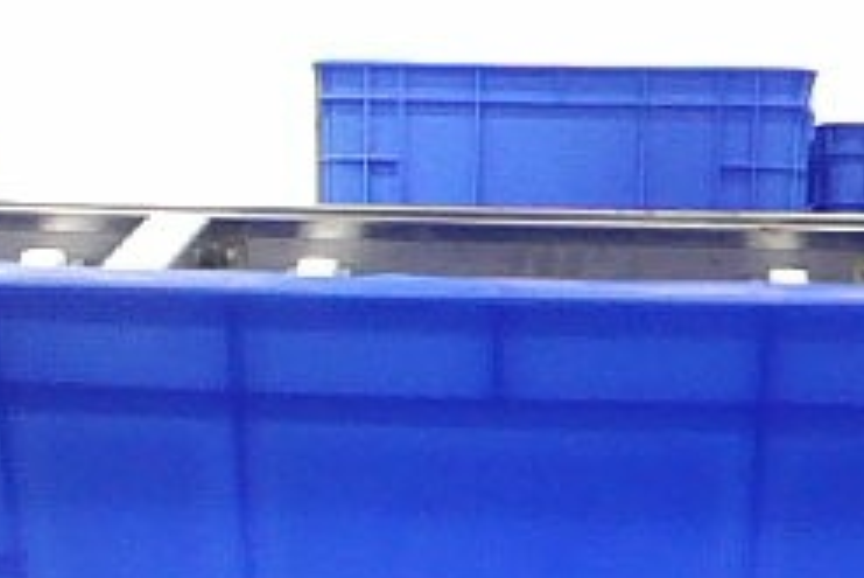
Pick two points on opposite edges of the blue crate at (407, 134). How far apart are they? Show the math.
Physical span ~ 42.7 cm
Edges: (319, 133), (808, 140)
Span in pixels = sqrt((808 - 319)**2 + (140 - 133)**2) = 489 px
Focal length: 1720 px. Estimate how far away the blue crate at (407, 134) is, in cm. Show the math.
Depth = focal length * physical span / span in pixels = 1720 * 42.7 / 489 = 150.2 cm
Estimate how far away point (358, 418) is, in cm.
46.0
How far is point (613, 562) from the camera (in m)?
0.473
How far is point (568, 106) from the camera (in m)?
1.502
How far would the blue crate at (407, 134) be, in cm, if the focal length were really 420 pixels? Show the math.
Depth = focal length * physical span / span in pixels = 420 * 42.7 / 489 = 36.7 cm
